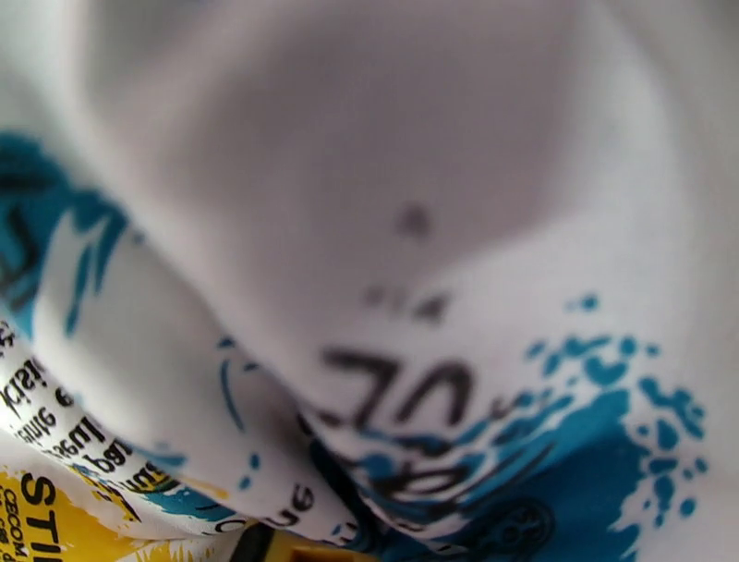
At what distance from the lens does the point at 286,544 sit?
0.055 m

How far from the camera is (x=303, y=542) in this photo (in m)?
0.055

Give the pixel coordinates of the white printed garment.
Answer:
[369,213]
